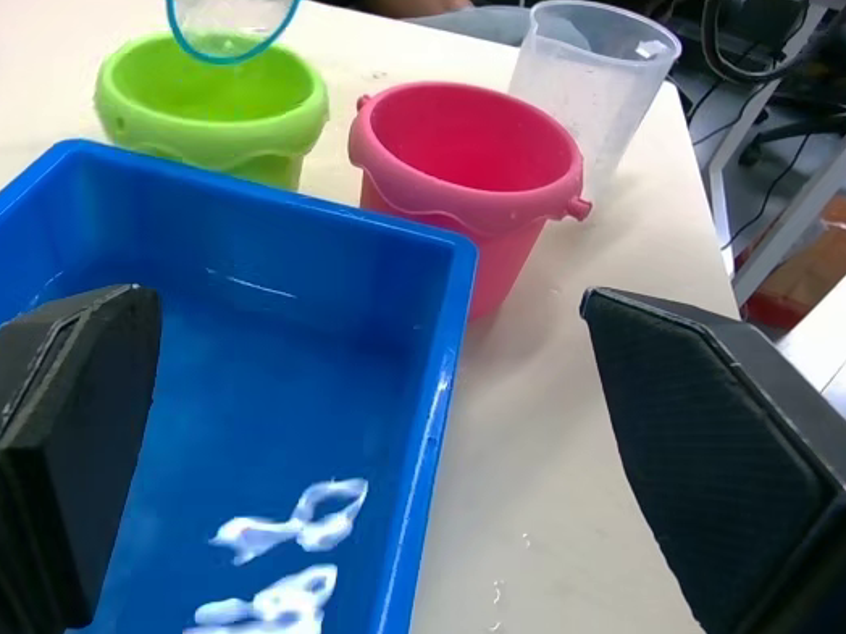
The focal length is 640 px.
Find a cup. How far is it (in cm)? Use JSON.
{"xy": [593, 76], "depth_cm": 36.8}
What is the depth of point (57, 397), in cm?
6.2
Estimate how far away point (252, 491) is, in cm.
24.7
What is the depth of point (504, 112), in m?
0.35
